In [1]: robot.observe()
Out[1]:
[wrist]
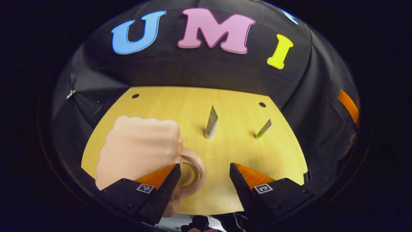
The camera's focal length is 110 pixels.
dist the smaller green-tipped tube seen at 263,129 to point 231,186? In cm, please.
27.2 cm
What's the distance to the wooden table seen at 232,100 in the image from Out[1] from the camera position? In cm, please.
59.0 cm
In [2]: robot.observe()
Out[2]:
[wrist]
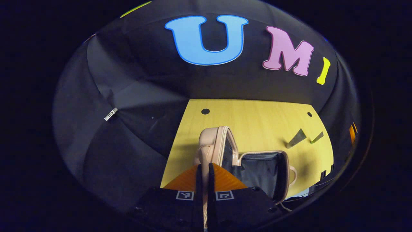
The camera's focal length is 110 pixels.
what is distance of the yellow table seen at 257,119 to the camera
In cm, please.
56.4 cm
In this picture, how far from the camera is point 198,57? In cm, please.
39.0 cm
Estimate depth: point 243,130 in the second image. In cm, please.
52.8 cm
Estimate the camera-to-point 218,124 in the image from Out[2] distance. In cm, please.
57.0 cm
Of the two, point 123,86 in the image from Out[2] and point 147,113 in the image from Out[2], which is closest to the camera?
point 123,86 in the image from Out[2]
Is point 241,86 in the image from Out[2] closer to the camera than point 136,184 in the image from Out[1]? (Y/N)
N
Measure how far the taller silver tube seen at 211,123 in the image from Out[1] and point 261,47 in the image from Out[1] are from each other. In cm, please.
53.1 cm
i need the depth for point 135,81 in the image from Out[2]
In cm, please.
47.5 cm
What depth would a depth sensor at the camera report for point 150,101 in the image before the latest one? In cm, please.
52.8 cm
